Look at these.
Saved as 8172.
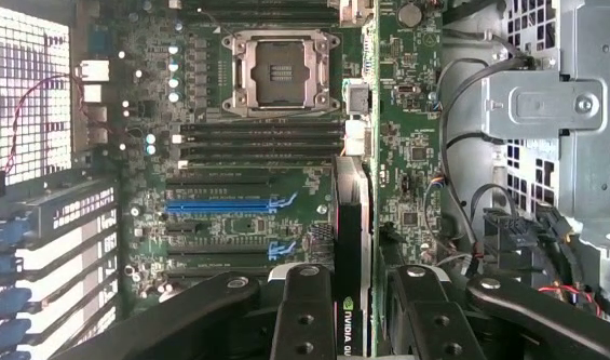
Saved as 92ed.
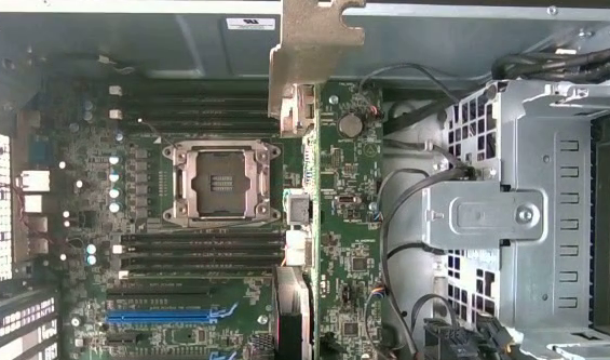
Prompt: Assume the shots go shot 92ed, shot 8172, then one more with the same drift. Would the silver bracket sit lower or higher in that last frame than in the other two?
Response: higher

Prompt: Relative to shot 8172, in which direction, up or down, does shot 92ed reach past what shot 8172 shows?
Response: up

